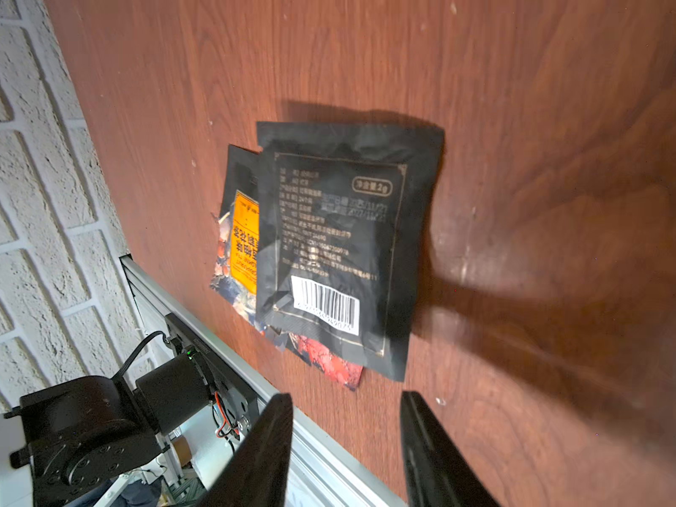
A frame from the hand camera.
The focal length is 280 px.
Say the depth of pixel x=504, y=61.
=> 7 centimetres
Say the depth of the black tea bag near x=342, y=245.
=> 11 centimetres
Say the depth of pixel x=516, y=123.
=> 7 centimetres
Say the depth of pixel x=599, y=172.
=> 6 centimetres
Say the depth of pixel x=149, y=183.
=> 29 centimetres
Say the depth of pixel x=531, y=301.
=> 8 centimetres
